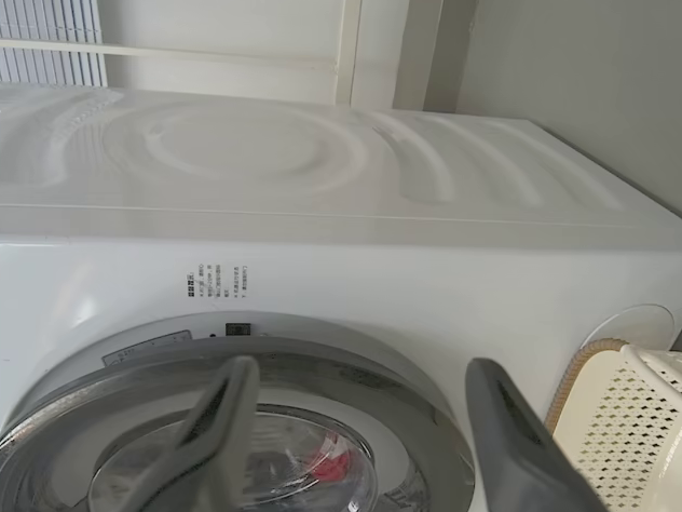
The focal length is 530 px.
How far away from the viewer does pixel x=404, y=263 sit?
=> The depth is 43.3 centimetres.
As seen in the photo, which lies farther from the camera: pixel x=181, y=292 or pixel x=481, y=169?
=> Pixel x=481, y=169 lies farther out.
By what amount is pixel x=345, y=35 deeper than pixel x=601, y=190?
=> Looks like 52.7 centimetres.
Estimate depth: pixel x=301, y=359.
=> Roughly 41.0 centimetres from the viewpoint.
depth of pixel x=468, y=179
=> 56.9 centimetres.
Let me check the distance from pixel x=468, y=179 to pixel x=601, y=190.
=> 15.0 centimetres
